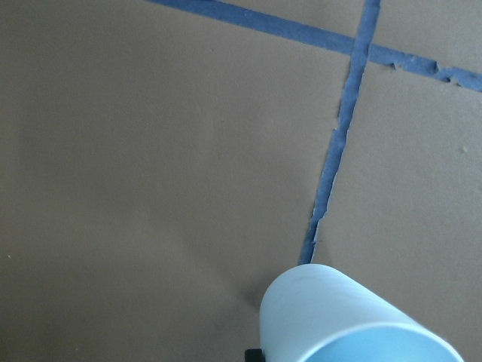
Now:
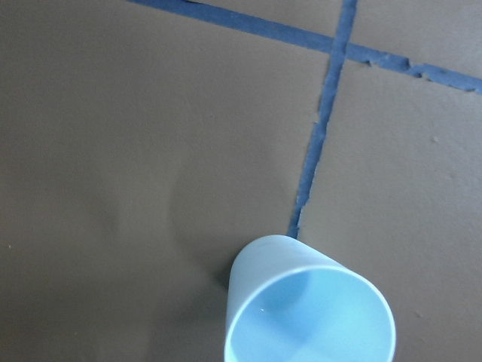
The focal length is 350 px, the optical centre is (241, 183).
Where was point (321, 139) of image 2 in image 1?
[340, 148]
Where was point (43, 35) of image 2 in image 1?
[45, 34]
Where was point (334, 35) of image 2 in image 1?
[355, 35]
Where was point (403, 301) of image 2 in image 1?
[426, 323]
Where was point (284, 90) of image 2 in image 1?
[301, 94]
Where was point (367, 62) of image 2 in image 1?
[392, 64]
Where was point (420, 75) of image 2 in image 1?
[449, 80]
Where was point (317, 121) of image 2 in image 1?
[336, 127]
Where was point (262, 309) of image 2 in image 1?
hidden
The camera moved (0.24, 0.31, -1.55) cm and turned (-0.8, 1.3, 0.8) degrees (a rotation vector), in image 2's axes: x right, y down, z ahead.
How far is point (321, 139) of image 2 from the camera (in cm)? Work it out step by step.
In image 1: (340, 148)
Lens distortion: small
With the camera's turn undone = (340, 148) rotated by (0.8, -1.3, -0.8) degrees = (331, 142)
Shift in x = 331 − 321 = 10 px
Pixels from centre = 331 − 241 = 90 px
Depth = (focal length × move right − pixels from centre × move ahead) ÷ shift = (350 × 0.24 − 90 × (-1.55)) ÷ 10 = (84 − (-139.5)) ÷ 10 = 223.5 ÷ 10 = 22.4 cm
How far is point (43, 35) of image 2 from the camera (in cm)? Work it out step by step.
In image 1: (45, 34)
Lens distortion: small
With the camera's turn undone = (45, 34) rotated by (0.8, -1.3, -0.8) degrees = (31, 29)
Shift in x = 31 − 43 = -12 px
Pixels from centre = 31 − 241 = -210 px
Depth = (focal length × move right − pixels from centre × move ahead) ÷ shift = (350 × 0.24 − (-210) × (-1.55)) ÷ (-12) = (84 − 325.5) ÷ (-12) = -241.5 ÷ (-12) = 20.1 cm
